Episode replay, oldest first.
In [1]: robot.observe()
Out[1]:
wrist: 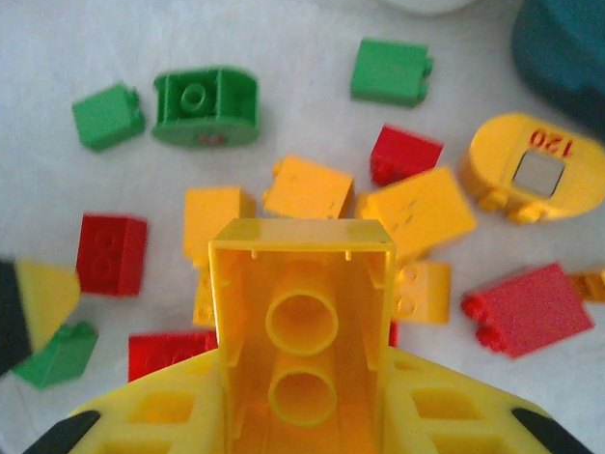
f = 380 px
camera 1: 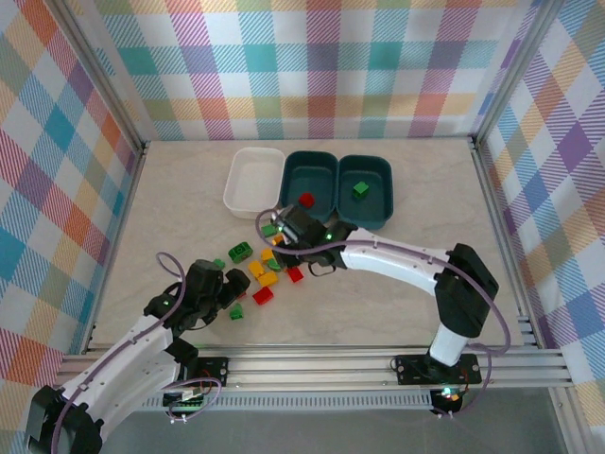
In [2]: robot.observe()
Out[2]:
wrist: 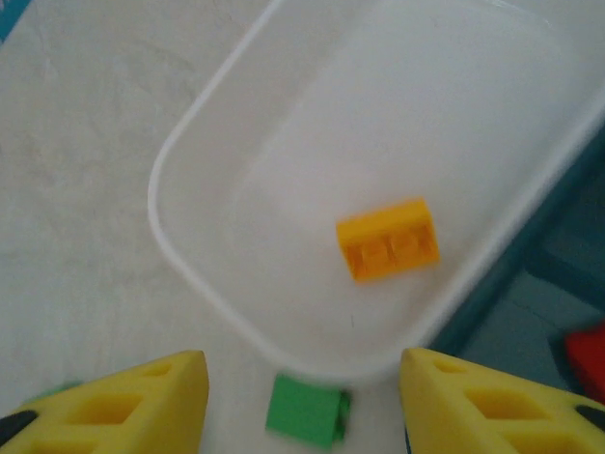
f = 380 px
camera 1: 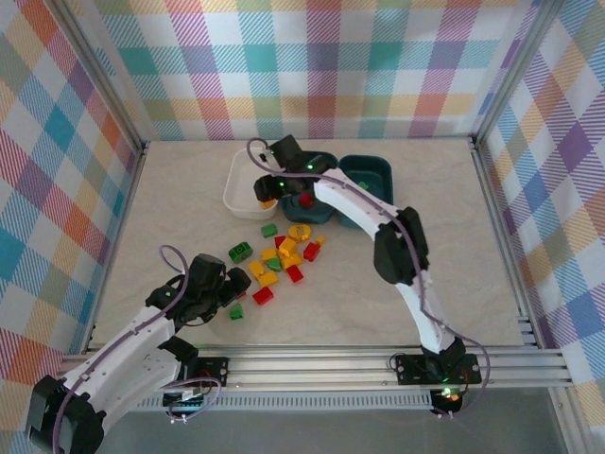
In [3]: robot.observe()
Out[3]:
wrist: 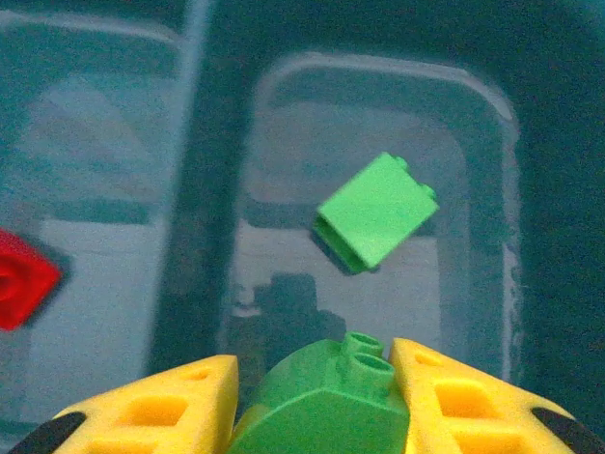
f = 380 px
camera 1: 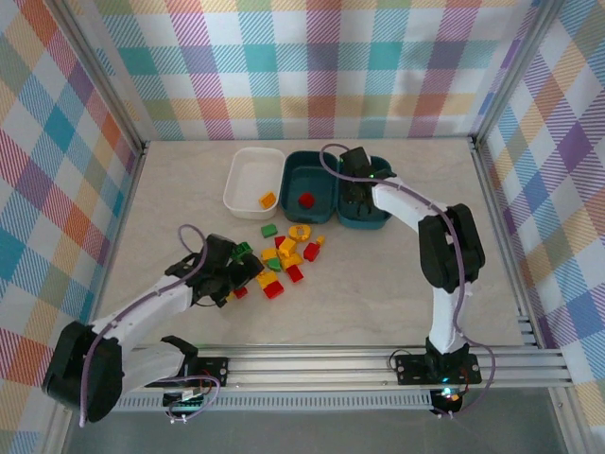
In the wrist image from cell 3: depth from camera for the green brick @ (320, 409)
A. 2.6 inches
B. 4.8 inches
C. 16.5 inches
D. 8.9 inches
A
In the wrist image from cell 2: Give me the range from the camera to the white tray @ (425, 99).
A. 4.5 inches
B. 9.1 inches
B
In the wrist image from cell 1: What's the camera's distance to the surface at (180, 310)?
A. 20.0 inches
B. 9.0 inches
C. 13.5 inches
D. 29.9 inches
B
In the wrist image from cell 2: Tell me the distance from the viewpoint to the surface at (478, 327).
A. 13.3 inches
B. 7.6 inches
B
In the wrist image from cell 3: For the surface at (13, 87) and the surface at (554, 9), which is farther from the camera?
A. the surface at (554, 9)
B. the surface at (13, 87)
B
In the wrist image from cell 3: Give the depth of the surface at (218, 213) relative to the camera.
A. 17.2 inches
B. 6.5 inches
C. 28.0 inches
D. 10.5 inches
B
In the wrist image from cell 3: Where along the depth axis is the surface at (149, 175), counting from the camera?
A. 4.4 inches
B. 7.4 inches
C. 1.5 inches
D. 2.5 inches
B
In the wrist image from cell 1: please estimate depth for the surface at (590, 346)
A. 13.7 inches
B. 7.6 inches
B
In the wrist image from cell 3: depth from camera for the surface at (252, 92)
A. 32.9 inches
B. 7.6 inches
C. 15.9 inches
B
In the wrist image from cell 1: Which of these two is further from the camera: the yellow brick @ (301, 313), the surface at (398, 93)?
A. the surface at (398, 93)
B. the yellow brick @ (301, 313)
A
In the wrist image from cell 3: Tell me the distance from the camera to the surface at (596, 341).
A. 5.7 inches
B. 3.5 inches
A
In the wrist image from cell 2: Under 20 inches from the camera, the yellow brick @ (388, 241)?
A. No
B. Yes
B
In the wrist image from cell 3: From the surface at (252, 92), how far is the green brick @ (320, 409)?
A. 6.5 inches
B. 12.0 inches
A
